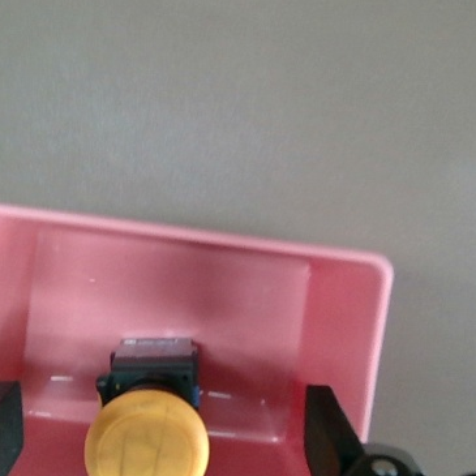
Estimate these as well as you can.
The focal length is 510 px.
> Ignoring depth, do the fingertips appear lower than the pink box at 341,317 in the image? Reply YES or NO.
YES
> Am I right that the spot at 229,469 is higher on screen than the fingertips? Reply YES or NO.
NO
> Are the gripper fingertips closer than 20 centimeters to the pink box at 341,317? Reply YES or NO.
YES
